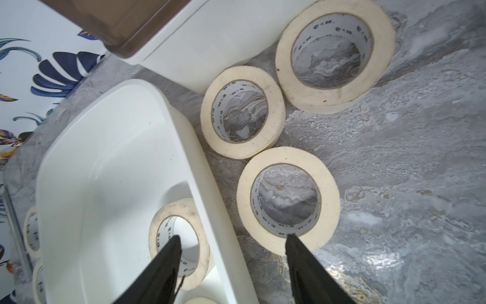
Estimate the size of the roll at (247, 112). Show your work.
Physical size ≈ 11.8 cm
Opposite edges: (201, 105), (284, 119)
Apparent size = √((284 - 201)² + (119 - 105)²) = 84 px
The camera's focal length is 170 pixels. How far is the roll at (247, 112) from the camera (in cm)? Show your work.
Distance from the camera = focal length × physical size / apparent size = 170 × 11.8 / 84 = 23.9 cm
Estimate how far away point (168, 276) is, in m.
0.077
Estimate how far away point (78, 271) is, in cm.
32.1
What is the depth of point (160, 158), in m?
0.317
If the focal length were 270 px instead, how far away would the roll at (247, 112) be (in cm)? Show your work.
Distance from the camera = focal length × physical size / apparent size = 270 × 11.8 / 84 = 37.9 cm
